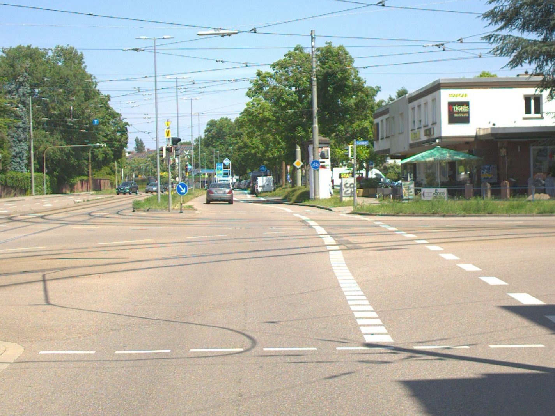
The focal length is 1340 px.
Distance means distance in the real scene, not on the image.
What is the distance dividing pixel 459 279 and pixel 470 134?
57.9 m

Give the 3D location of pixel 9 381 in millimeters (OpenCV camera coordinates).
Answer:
(-2077, 1338, 10355)

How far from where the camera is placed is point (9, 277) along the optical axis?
21.2 meters

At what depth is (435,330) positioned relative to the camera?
13.4 m

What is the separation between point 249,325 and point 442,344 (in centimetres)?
238

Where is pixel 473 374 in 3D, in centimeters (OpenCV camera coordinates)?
(154, 130, 1051)

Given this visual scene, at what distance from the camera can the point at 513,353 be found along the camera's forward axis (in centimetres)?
1171

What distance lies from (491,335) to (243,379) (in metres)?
3.48

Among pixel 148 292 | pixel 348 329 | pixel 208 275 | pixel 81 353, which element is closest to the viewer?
pixel 81 353

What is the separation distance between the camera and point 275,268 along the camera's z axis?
22720 millimetres

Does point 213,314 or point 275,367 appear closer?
point 275,367

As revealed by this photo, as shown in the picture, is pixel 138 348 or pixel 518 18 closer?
pixel 138 348

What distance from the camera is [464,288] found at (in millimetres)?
18187

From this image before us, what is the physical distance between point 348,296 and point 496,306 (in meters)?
2.19

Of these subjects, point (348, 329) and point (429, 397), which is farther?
point (348, 329)

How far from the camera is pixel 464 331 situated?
1330cm

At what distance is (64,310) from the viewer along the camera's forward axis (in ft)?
51.3

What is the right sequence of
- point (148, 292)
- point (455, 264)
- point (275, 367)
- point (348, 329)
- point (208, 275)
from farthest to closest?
point (455, 264)
point (208, 275)
point (148, 292)
point (348, 329)
point (275, 367)

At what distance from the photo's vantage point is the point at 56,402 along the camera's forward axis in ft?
30.9

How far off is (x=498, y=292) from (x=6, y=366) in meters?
8.08

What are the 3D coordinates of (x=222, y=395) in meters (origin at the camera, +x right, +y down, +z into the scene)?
(-0.39, 1.33, 9.52)

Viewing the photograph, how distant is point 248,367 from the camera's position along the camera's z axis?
433 inches

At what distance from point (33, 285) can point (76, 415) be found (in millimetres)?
10663
